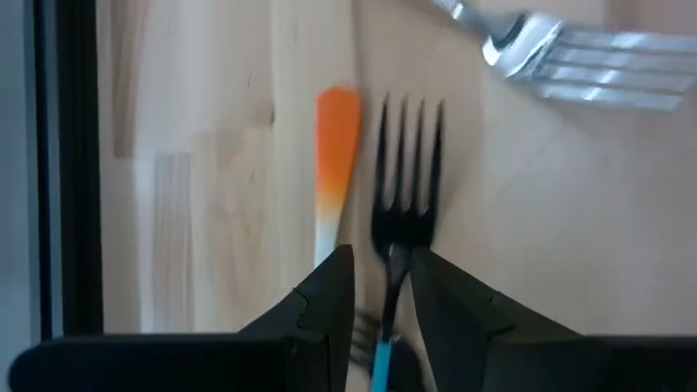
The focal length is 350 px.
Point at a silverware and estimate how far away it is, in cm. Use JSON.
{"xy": [577, 63], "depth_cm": 13.1}
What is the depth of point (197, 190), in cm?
16.7
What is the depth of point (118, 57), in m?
0.177
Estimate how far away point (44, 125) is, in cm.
16.5
